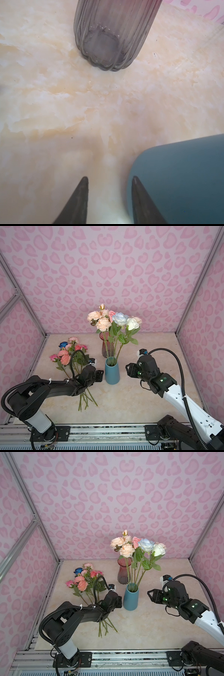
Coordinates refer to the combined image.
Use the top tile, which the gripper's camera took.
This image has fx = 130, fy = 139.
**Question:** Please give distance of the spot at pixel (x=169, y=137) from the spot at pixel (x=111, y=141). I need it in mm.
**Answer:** about 96mm

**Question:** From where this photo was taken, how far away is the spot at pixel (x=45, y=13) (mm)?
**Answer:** about 197mm

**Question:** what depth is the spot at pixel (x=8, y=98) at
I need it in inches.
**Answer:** about 5.2in

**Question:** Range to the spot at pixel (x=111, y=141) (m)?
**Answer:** about 0.158m

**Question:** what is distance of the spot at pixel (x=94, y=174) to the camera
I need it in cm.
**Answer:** about 13.7cm

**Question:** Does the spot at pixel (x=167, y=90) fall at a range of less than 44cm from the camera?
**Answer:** yes

